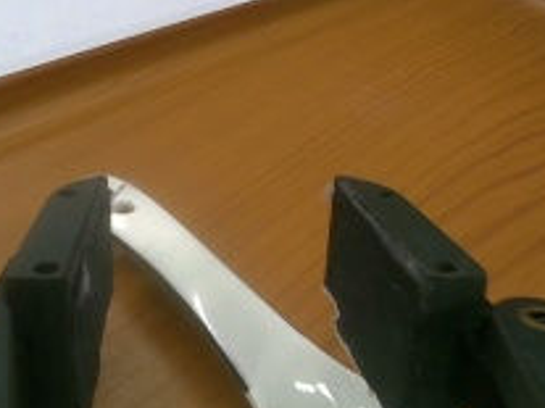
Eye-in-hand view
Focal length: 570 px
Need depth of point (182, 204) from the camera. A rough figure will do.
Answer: 15 cm.
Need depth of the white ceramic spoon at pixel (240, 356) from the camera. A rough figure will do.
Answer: 10 cm.
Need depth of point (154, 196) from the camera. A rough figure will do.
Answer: 15 cm.
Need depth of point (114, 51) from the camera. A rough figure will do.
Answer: 17 cm.
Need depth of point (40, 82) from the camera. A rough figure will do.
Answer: 16 cm.
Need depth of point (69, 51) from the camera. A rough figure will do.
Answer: 19 cm.
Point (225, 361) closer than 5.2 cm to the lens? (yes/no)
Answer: No.
